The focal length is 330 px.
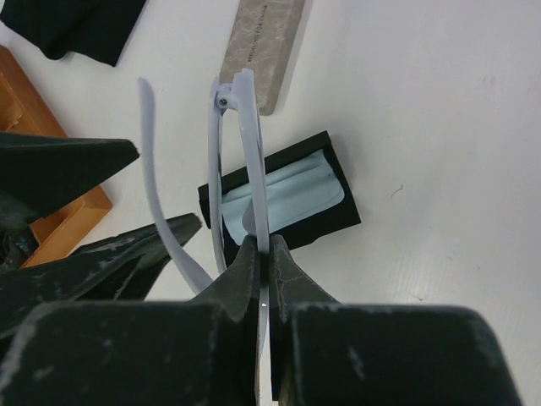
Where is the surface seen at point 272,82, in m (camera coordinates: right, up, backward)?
(0.002, 0.133, -0.360)

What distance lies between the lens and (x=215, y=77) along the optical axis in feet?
1.35

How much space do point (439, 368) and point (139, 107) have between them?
47.8 cm

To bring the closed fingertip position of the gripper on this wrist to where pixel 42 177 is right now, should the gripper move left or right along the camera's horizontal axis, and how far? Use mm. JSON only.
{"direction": "left", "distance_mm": 105}

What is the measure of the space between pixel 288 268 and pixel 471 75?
337 mm

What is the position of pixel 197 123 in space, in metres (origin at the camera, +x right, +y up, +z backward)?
(-0.093, 0.102, -0.418)

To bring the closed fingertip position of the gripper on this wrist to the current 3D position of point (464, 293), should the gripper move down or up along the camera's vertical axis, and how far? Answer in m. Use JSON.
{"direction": "down", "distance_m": 0.071}

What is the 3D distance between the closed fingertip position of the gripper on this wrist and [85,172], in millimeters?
102

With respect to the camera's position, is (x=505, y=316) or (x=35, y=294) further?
(x=505, y=316)

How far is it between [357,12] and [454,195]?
0.23m

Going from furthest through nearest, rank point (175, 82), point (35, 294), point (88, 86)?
point (88, 86), point (175, 82), point (35, 294)

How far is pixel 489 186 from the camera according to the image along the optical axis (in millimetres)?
318

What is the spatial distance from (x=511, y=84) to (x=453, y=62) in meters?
0.06

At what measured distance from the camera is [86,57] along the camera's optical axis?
48.0 cm

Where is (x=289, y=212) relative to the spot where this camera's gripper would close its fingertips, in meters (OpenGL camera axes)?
(0.023, 0.007, -0.217)

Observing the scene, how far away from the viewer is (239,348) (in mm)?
49

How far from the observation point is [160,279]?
0.42 meters

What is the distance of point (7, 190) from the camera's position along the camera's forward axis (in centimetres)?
14.4

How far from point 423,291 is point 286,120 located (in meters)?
0.23

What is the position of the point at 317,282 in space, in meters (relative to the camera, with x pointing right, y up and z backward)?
(0.051, -0.086, -0.360)

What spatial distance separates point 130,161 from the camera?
0.613 feet

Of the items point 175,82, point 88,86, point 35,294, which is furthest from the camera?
point 88,86

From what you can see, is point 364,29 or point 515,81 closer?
point 515,81

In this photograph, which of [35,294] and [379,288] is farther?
[379,288]

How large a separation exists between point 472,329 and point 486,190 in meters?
0.34

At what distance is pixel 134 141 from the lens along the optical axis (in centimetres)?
44.4

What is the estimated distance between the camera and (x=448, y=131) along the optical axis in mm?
333
